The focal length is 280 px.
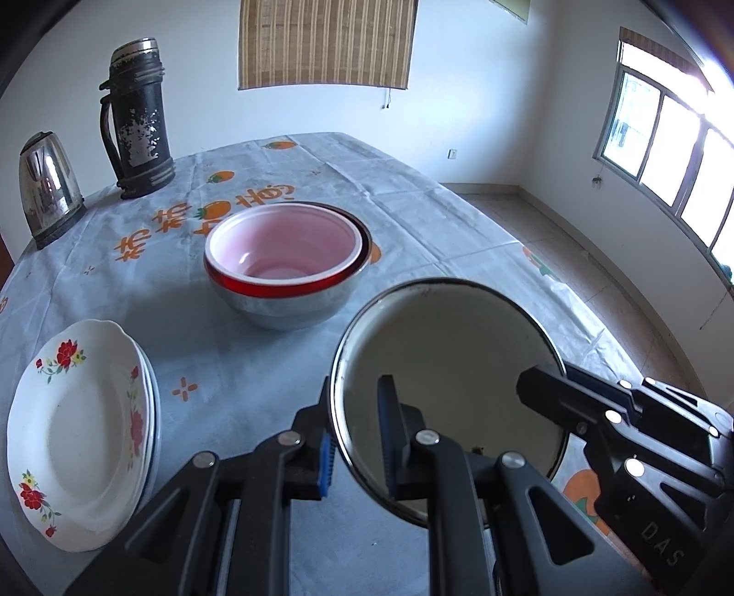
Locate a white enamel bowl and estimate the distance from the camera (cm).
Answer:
[450,367], 12.9 cm

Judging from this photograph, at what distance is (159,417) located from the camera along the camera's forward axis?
0.127 metres

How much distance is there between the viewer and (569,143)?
1.938 meters

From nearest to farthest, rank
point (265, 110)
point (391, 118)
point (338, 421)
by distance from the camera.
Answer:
1. point (338, 421)
2. point (265, 110)
3. point (391, 118)

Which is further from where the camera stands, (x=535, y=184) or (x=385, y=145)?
(x=535, y=184)

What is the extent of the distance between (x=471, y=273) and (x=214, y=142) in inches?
70.21

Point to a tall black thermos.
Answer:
(138, 119)

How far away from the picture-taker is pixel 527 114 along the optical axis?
203.2cm

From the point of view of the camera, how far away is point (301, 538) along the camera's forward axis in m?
0.119

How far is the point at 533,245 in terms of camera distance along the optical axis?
2.064m

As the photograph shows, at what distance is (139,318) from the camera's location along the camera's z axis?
0.680 ft

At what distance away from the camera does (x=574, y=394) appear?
0.268ft

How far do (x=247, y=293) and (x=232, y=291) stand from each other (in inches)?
0.43

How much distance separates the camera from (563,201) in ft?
7.593

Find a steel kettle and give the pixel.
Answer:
(48, 188)

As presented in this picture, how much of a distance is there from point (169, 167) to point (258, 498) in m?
0.607

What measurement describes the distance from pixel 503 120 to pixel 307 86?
1.977m

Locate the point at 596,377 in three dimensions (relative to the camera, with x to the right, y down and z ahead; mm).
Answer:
(106, 29, 89)

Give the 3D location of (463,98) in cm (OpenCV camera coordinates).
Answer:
(89.8, -184.0, 175.4)

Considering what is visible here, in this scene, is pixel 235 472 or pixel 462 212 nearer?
pixel 235 472

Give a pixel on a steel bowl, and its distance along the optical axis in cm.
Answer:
(294, 312), 17.2 cm
